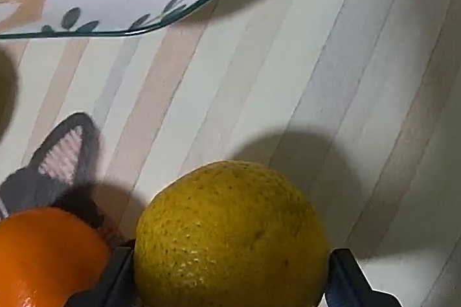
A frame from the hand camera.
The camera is 144 millimeters above the table.
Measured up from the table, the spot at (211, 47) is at 0 millimeters.
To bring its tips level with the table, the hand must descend 18 millimeters.
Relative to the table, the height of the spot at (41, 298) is 45 millimeters.
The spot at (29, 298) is 47 millimeters above the table.
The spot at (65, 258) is 36 millimeters above the table.
